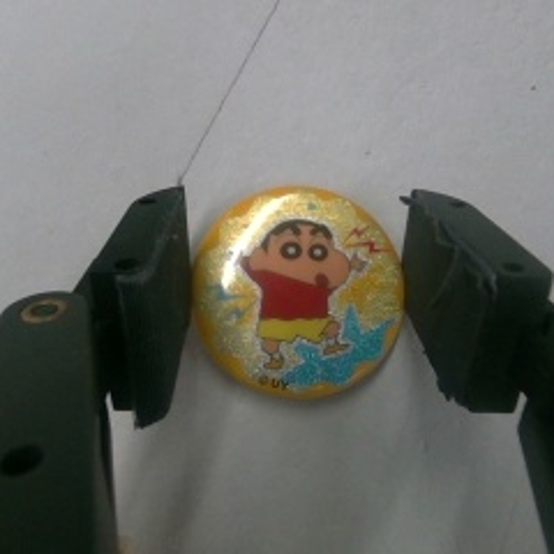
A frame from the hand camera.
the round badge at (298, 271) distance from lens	93 millimetres
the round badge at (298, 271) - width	39 millimetres
